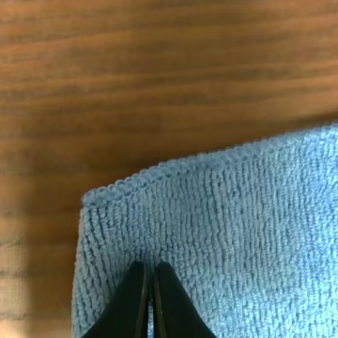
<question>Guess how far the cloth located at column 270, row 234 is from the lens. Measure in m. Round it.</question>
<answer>That's 0.10 m.</answer>
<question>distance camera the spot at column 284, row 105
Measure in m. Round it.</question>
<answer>It's about 0.10 m away.</answer>
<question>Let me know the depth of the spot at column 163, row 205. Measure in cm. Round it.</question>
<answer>That's 9 cm.</answer>
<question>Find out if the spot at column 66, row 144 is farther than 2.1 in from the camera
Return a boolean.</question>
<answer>True</answer>
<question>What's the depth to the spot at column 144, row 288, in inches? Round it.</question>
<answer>Looks like 3 in.</answer>
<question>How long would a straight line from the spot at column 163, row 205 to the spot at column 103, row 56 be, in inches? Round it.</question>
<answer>Somewhere around 2 in.</answer>
